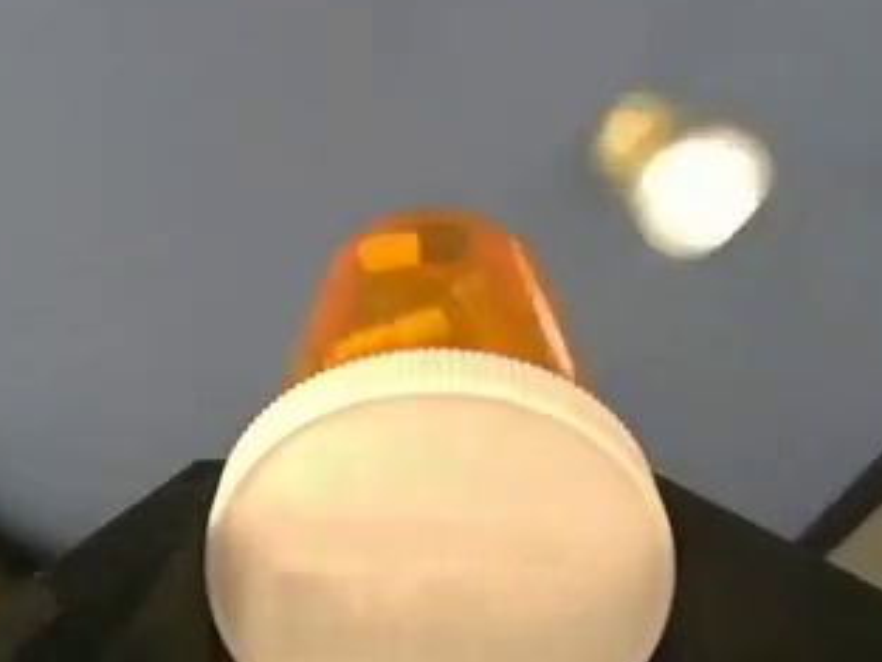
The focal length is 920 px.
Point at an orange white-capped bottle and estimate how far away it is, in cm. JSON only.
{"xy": [432, 519], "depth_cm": 8.3}
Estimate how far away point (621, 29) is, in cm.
26.3
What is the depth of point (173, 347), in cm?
30.5
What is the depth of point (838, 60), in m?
0.269
